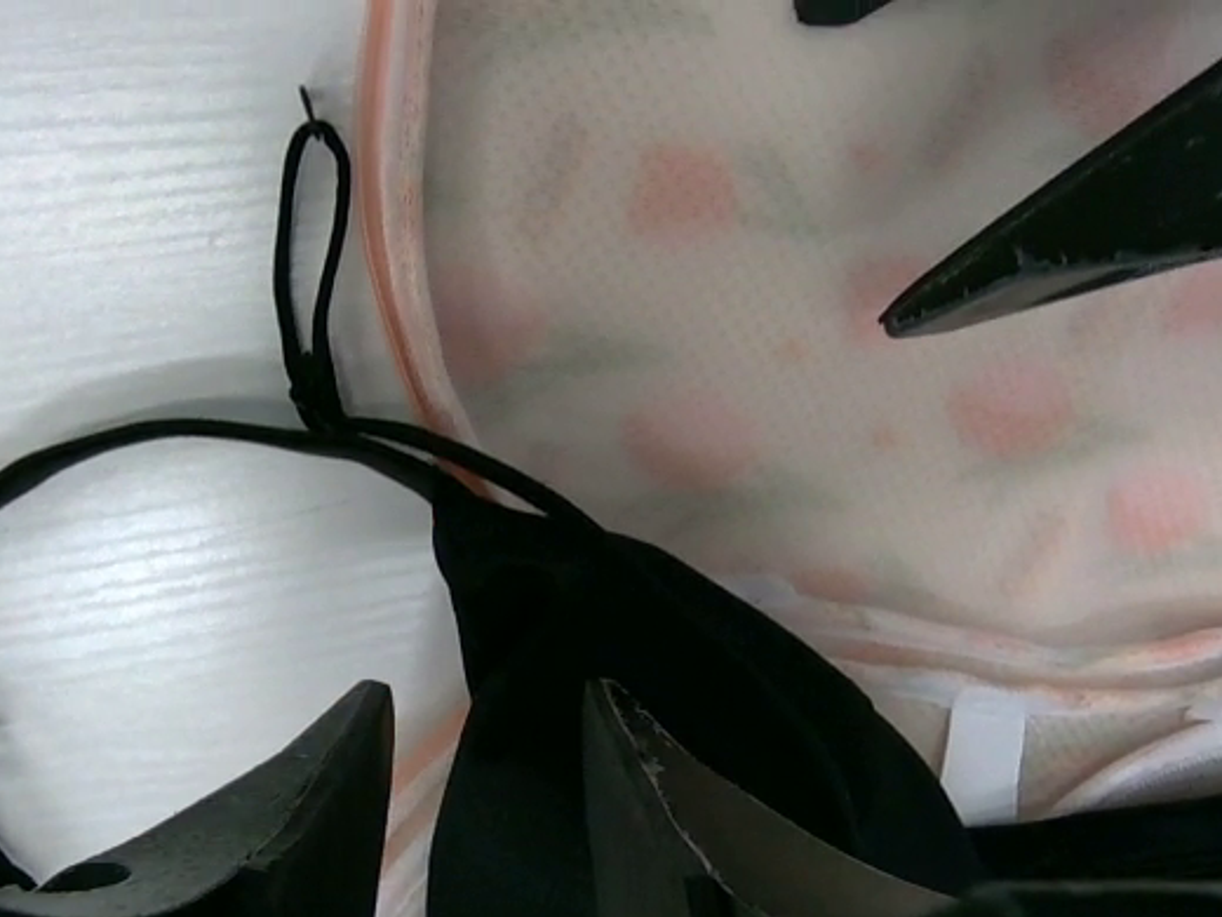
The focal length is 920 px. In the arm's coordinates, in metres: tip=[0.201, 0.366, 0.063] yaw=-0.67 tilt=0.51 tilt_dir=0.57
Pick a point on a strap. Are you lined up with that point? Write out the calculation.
Strap: at (36, 471)
Where the gripper would land: (463, 635)
Offset right in the picture ≈ -0.076 m
Offset up in the picture ≈ 0.025 m
Picture right, in the arm's axes = (cos(yaw), sin(yaw)) = (cos(-0.67), sin(-0.67)) = (0.784, -0.621)
Picture up, in the arm's axes = (-sin(yaw), cos(yaw)) = (0.621, 0.784)
Move = offset right * picture right + offset up * picture up = -0.076 * (0.784, -0.621) + 0.025 * (0.621, 0.784) = (-0.044, 0.067) m
Target = tip + move = (0.201, 0.366) + (-0.044, 0.067) = (0.157, 0.433) m
Distance to move = sqrt((-0.044)^2 + 0.067^2) = 0.080 m
Lined up (within 0.02 m)? 0.080 >= 0.02, so no
